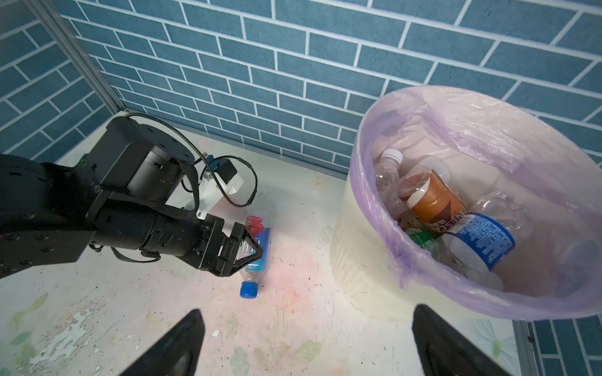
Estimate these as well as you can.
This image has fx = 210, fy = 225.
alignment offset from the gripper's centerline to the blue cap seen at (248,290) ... Left 10.0cm and down 22.5cm.
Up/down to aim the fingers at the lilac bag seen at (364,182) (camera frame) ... Up.
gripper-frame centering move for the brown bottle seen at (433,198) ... Right 17.6cm and down 4.4cm.
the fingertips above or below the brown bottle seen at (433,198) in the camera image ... Below.
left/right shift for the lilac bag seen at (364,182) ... Right 5.7cm.
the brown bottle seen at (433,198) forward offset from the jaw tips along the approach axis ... 19.4cm.
